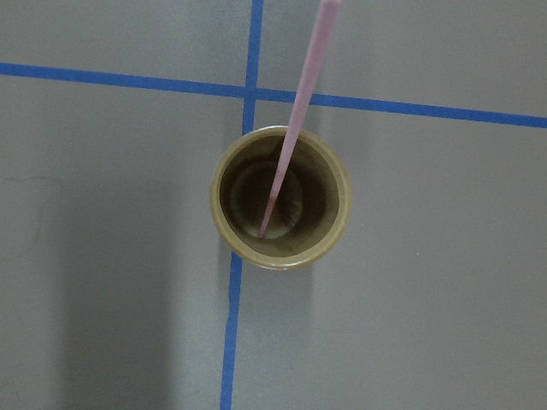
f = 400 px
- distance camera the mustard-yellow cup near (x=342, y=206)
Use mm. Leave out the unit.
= 230
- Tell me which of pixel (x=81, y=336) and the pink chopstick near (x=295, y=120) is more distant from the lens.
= pixel (x=81, y=336)
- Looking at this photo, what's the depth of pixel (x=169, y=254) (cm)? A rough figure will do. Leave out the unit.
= 35
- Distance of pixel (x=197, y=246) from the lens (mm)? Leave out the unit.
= 348
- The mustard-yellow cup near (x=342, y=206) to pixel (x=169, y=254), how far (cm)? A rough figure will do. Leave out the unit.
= 18
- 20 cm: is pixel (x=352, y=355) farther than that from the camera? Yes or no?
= Yes.
